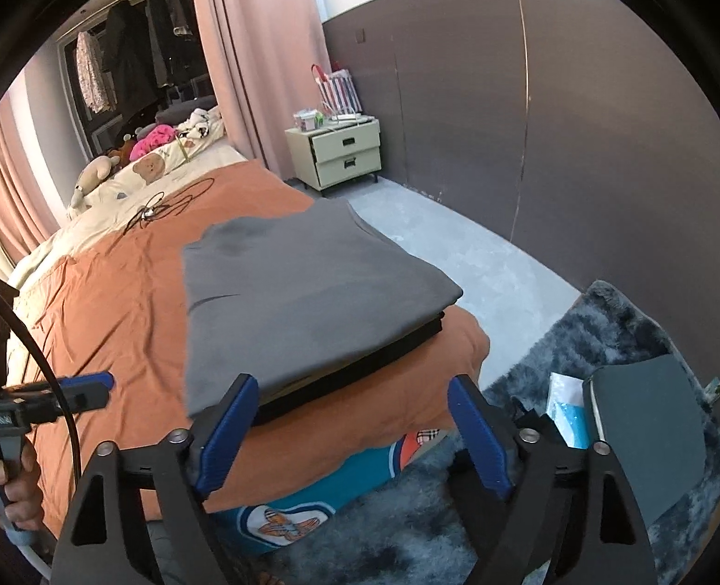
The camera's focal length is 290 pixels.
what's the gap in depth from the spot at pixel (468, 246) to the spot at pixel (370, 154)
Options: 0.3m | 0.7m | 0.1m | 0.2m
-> 0.3m
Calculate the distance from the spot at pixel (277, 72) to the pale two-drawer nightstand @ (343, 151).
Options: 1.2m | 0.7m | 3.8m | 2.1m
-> 0.7m
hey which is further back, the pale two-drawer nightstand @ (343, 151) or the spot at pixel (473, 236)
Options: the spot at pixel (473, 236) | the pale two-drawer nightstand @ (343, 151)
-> the pale two-drawer nightstand @ (343, 151)
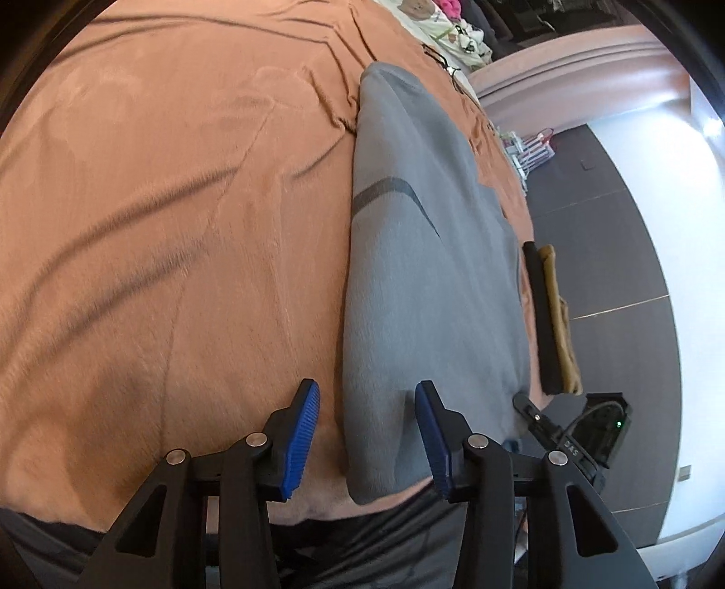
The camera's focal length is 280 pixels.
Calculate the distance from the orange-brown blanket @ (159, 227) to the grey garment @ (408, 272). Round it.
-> 0.1m
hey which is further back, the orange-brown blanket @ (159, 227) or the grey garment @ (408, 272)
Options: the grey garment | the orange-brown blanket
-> the grey garment
